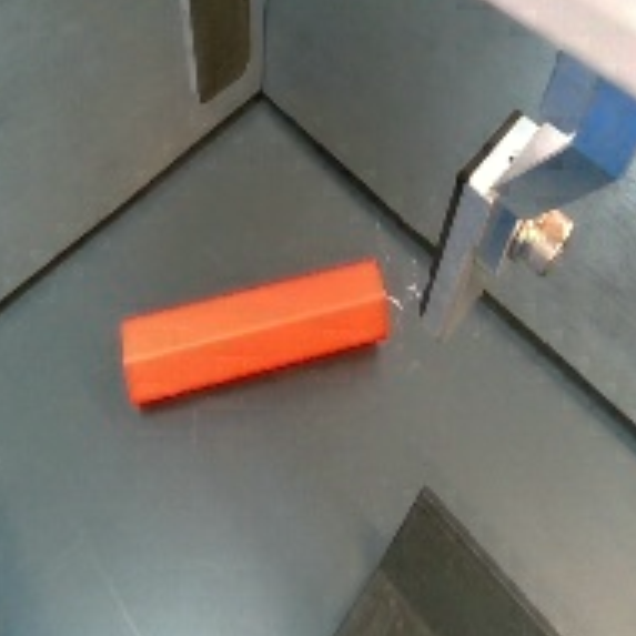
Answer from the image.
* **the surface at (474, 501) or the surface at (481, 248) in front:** the surface at (481, 248)
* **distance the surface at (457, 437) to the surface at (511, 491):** 35 millimeters
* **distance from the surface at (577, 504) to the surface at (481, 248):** 225 millimeters
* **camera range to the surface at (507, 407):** 319 millimeters
